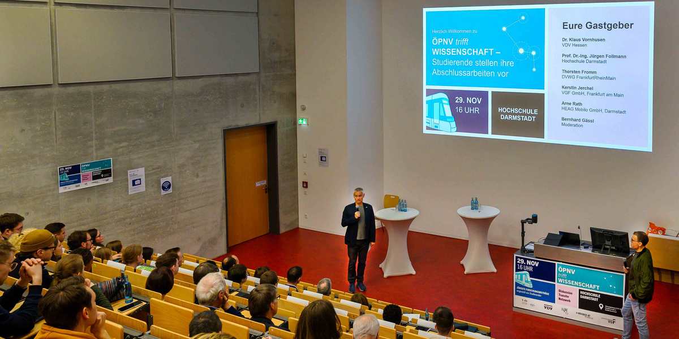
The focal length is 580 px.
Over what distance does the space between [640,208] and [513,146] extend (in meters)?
2.18

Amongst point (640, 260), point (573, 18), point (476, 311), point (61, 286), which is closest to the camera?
point (61, 286)

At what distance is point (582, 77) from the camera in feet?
29.6

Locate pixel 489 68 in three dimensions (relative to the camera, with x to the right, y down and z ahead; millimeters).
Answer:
(2544, -1717, 9891)

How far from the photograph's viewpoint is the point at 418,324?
18.5 feet

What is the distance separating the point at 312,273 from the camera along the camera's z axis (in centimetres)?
913

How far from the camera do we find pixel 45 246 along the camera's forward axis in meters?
4.45

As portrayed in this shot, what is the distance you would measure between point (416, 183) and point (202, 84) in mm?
4425

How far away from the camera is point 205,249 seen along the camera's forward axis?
9.70 metres

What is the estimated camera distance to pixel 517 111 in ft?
31.9

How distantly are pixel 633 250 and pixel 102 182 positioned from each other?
6.99 metres

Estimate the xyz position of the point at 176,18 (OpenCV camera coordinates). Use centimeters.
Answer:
(-247, -230, 883)

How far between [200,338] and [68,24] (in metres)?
5.93

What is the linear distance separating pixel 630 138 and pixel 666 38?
5.01ft

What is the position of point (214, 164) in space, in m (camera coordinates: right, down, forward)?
(-2.09, -0.09, 9.70)

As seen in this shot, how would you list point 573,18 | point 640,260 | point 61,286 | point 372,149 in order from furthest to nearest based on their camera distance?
point 372,149 → point 573,18 → point 640,260 → point 61,286

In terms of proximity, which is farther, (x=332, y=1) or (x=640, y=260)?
(x=332, y=1)

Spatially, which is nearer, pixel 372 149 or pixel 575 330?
pixel 575 330

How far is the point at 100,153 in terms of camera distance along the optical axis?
792cm

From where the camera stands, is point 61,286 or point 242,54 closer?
point 61,286

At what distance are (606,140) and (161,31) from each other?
6.95 meters

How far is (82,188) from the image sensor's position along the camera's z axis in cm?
774

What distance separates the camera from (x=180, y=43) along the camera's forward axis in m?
8.90
